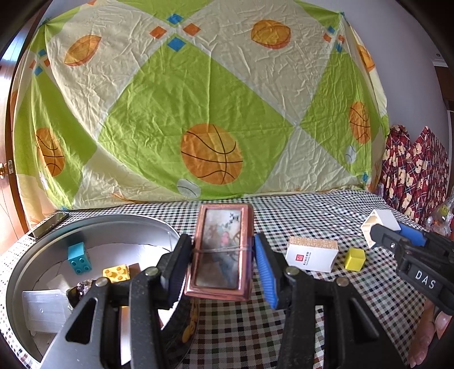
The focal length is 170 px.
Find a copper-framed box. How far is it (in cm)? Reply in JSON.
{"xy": [221, 253], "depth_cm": 11.1}
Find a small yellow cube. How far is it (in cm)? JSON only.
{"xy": [355, 258], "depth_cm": 19.0}
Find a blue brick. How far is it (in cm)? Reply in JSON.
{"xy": [79, 257], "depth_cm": 18.2}
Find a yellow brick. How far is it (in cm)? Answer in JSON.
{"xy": [116, 273], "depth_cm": 16.0}
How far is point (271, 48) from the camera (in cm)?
34.5
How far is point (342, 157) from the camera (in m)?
0.482
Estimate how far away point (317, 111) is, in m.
0.422
